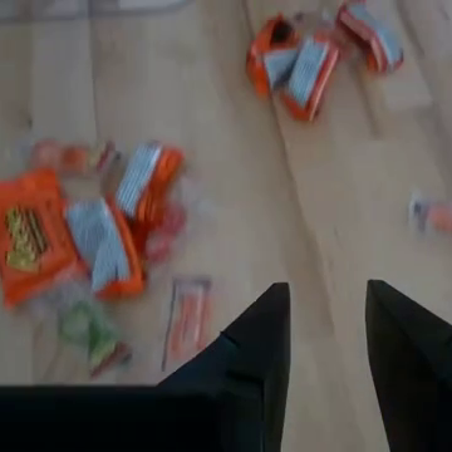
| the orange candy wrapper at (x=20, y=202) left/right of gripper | Left. |
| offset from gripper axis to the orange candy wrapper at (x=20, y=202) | Left 18.1cm; down 2.3cm. |
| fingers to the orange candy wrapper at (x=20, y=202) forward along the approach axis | 16.0cm. |
